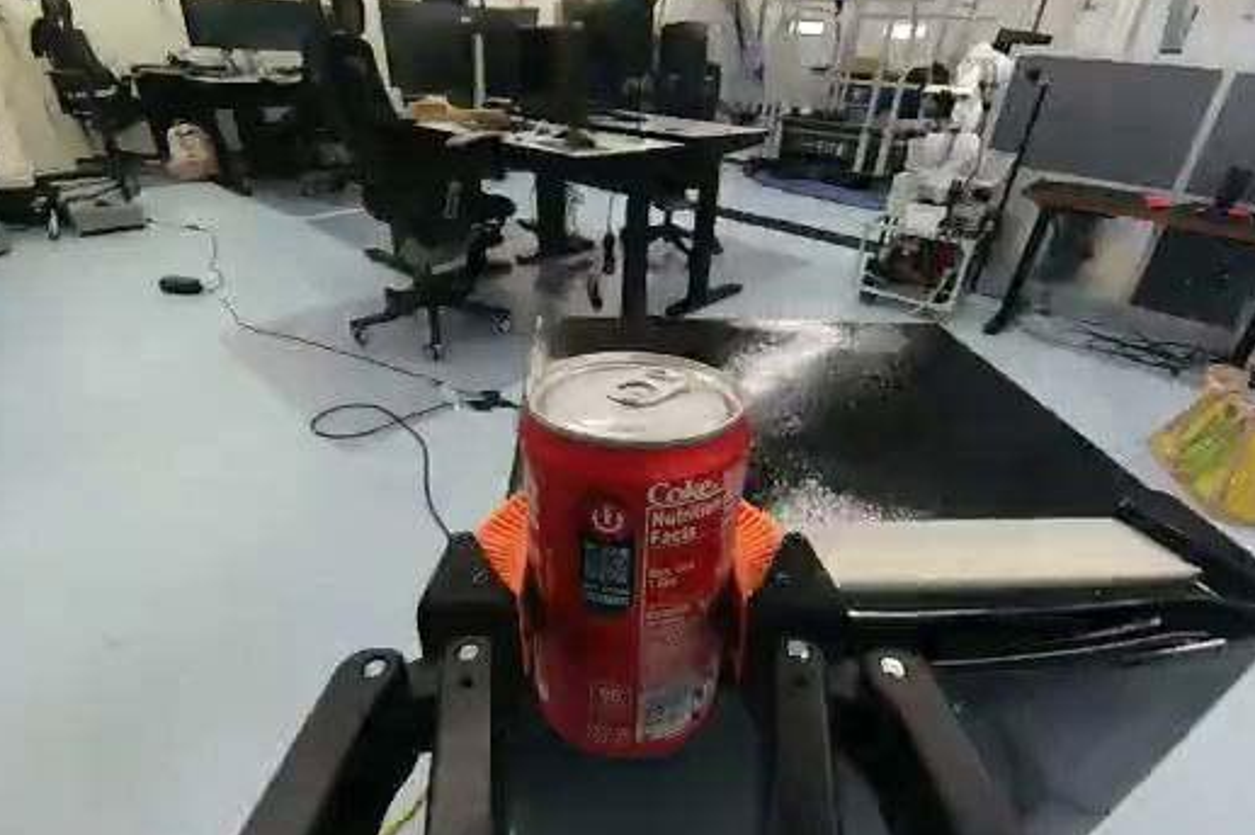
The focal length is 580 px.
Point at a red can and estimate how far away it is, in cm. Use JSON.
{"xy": [644, 663], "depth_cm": 15.9}
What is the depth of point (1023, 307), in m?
3.15
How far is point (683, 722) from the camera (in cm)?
17.4
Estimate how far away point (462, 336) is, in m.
2.40
